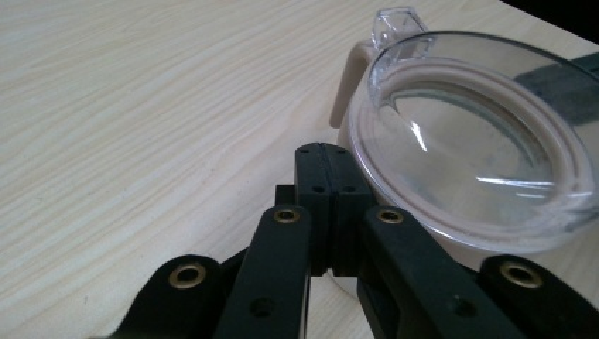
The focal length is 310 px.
Of the spot at (243,100) and the spot at (351,158), nearest the camera position is the spot at (351,158).
Between the spot at (33,20) and the pale wood-grain table at pixel (141,106), the greater distance from the camera belongs to the spot at (33,20).
For the spot at (67,67) versus the spot at (51,137), the deeper object is the spot at (67,67).
The actual distance between the spot at (351,158) and the pale wood-grain table at pixel (141,106) is close to 18 centimeters.
The picture puts the spot at (223,30) at a depth of 28 centimeters.
As the crow flies, the spot at (223,30) to the spot at (33,20) is 16 centimeters.
